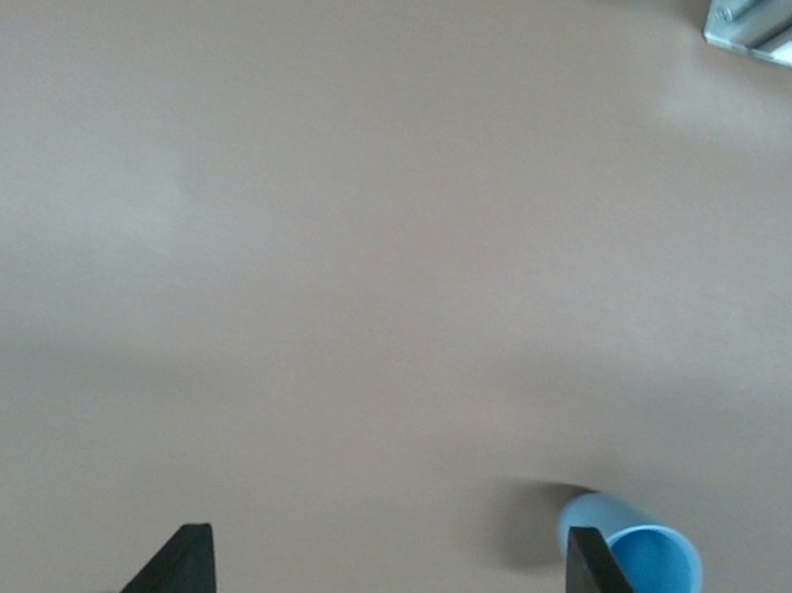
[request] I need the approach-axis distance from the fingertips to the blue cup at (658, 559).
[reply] Looks like 27.2 cm.
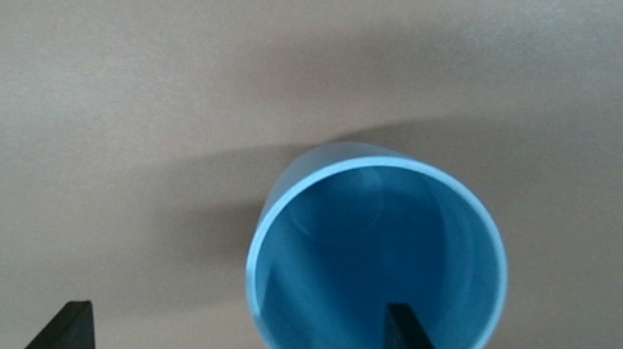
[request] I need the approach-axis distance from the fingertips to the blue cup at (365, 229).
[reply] Looks like 7.8 cm.
